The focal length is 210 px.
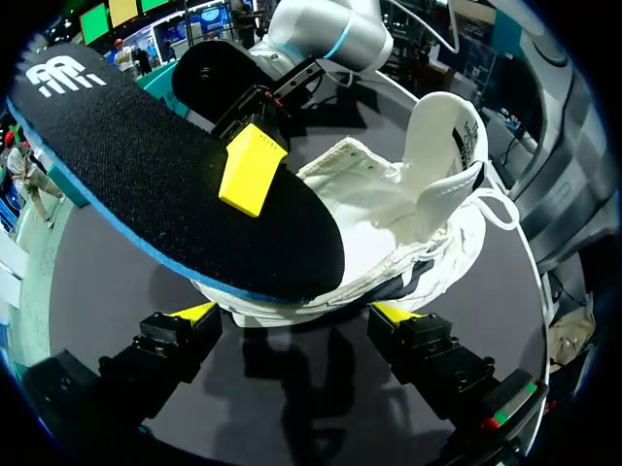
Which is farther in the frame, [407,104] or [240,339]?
[407,104]

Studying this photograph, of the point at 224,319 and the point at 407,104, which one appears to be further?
the point at 407,104

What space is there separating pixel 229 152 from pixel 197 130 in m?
0.020

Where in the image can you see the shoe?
(398, 223)

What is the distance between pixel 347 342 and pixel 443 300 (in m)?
0.117

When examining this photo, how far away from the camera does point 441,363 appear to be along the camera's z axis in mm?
48

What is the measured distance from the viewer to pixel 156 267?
0.201 meters

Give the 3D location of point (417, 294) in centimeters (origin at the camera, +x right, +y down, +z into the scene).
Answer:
(9.6, 5.3, 15.2)

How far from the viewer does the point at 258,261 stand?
3.24 inches

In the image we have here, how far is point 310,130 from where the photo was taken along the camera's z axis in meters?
0.318

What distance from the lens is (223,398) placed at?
0.136m

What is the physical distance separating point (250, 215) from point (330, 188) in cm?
7.6

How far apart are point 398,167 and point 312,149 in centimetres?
19.0

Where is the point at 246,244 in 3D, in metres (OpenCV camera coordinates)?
(-0.024, 0.005, 0.081)

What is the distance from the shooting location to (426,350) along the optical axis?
0.190ft

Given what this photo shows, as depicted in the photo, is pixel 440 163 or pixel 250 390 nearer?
pixel 440 163

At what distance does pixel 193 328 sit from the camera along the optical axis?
6.8 cm

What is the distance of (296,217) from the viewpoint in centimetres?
11.1
